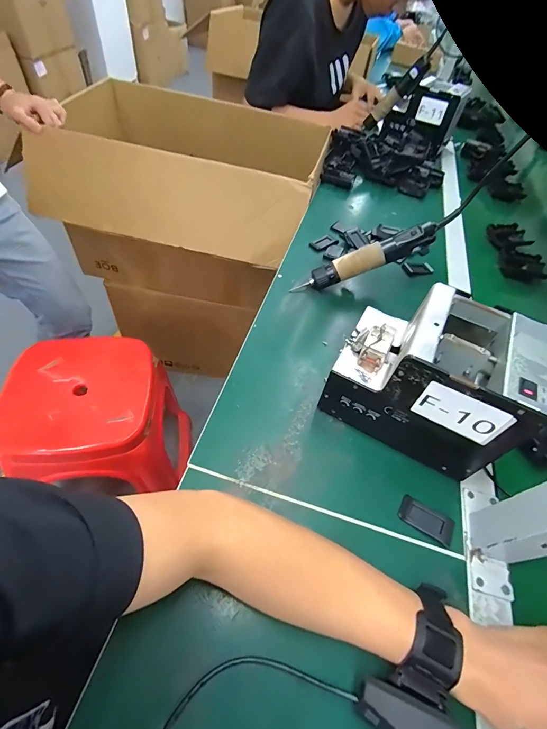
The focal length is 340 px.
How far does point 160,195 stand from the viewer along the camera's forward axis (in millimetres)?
896

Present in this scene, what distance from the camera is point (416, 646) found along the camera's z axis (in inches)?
10.05

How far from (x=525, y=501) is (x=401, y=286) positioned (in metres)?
0.423

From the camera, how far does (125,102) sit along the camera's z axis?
0.978 meters

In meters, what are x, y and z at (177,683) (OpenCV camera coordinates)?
(-0.076, 0.252, 0.270)

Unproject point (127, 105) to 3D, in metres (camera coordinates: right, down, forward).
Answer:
(-0.424, -0.751, 0.990)

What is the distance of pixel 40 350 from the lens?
29.82 inches

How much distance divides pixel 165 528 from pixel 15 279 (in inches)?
30.06

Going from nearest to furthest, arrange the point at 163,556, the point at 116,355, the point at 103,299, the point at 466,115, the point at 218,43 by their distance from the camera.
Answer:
the point at 163,556 < the point at 116,355 < the point at 103,299 < the point at 466,115 < the point at 218,43

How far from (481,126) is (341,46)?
0.532 m

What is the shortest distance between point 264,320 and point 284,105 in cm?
85.6

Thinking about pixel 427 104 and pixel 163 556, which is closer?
pixel 163 556

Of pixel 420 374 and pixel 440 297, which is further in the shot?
pixel 440 297

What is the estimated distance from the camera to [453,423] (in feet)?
1.073

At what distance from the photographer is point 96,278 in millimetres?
999

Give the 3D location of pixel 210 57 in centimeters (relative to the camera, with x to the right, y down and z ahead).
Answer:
(-26.6, -130.1, 144.6)

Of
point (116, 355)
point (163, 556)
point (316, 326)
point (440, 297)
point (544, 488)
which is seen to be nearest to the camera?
point (163, 556)

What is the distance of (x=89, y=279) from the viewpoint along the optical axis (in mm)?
997

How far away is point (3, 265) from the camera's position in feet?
2.356

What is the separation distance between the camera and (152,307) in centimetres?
111.9

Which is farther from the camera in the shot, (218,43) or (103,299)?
(218,43)

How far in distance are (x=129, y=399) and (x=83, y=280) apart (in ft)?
1.587

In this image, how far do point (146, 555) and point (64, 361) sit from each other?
0.669 meters
